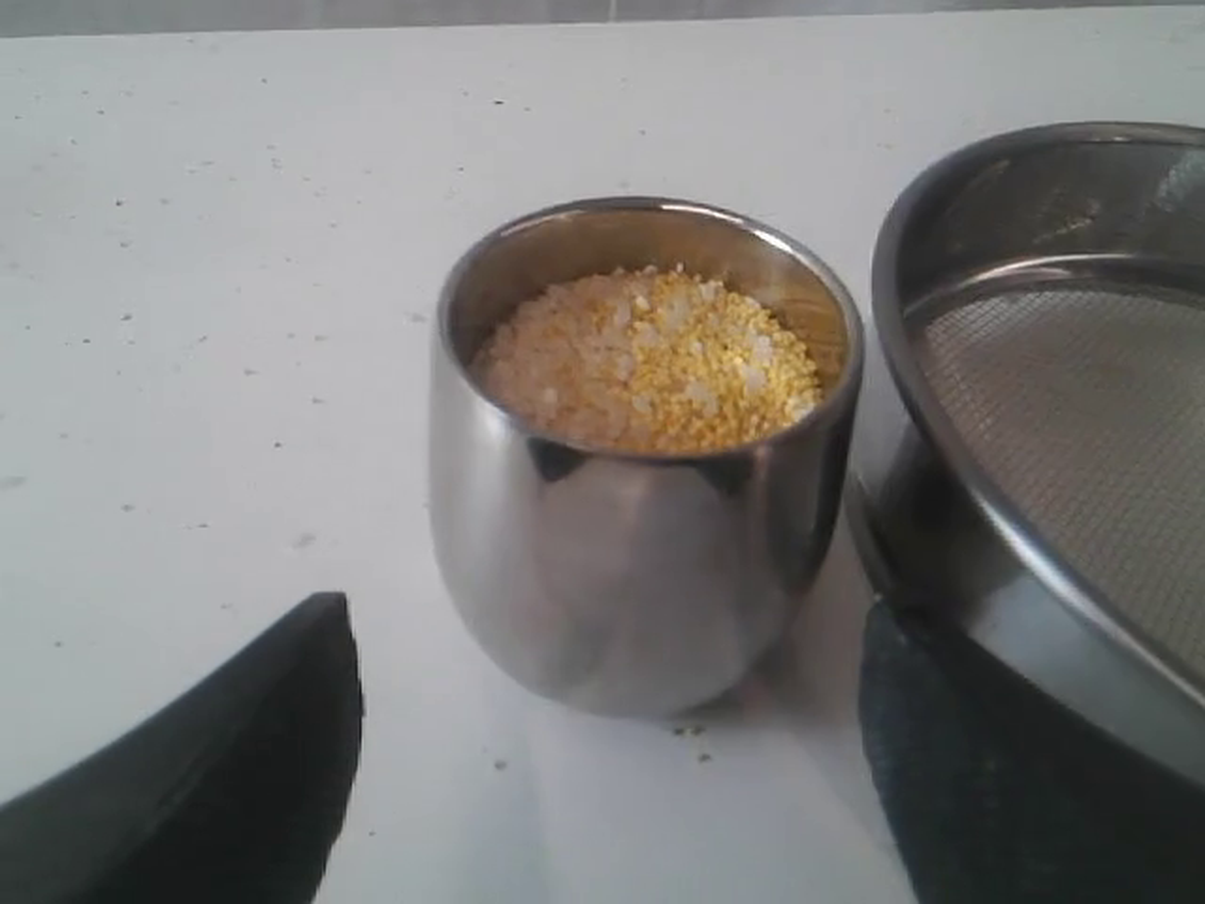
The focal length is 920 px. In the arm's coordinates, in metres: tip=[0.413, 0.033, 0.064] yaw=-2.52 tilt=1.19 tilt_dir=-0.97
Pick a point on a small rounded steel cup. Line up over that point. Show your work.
Small rounded steel cup: at (631, 547)
Where the gripper would land: (584, 863)
Gap right in the image ≈ 0.004 m
Gap up in the image ≈ 0.026 m
Image right, in the arm's axes = (cos(yaw), sin(yaw)) = (cos(-2.52), sin(-2.52)) = (-0.813, -0.582)
Image up, in the arm's axes = (-sin(yaw), cos(yaw)) = (0.582, -0.813)
Move = gap right × image right + gap up × image up = 0.004 × (-0.813, -0.582) + 0.026 × (0.582, -0.813) = (0.012, -0.023) m
Target = tip + move = (0.413, 0.033) + (0.012, -0.023) = (0.425, 0.010) m
Length of the move = √(0.012² + (-0.023)²) = 0.026 m
Lined up before moving (within 0.02 m)? 0.026 ≥ 0.02, so no
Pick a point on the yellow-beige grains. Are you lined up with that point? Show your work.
Yellow-beige grains: at (650, 358)
Where the gripper would land: (584, 863)
Gap right in the image ≈ 0.008 m
Gap up in the image ≈ 0.068 m
Image right, in the arm's axes = (cos(yaw), sin(yaw)) = (cos(-2.52), sin(-2.52)) = (-0.813, -0.582)
Image up, in the arm's axes = (-sin(yaw), cos(yaw)) = (0.582, -0.813)
Move = gap right × image right + gap up × image up = 0.008 × (-0.813, -0.582) + 0.068 × (0.582, -0.813) = (0.033, -0.060) m
Target = tip + move = (0.413, 0.033) + (0.033, -0.060) = (0.446, -0.027) m
Length of the move = √(0.033² + (-0.060)²) = 0.068 m
Lined up (within 0.02 m)? 0.068 ≥ 0.02, so no
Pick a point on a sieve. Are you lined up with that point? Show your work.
Sieve: at (1055, 415)
Where the gripper would land: (584, 863)
Gap right in the image ≈ 0.112 m
Gap up in the image ≈ 0.100 m
Image right, in the arm's axes = (cos(yaw), sin(yaw)) = (cos(-2.52), sin(-2.52)) = (-0.813, -0.582)
Image up, in the arm's axes = (-sin(yaw), cos(yaw)) = (0.582, -0.813)
Move = gap right × image right + gap up × image up = 0.112 × (-0.813, -0.582) + 0.100 × (0.582, -0.813) = (-0.033, -0.146) m
Target = tip + move = (0.413, 0.033) + (-0.033, -0.146) = (0.380, -0.113) m
Length of the move = √((-0.033)² + (-0.146)²) = 0.150 m
Lined up (within 0.02 m)? 0.150 ≥ 0.02, so no
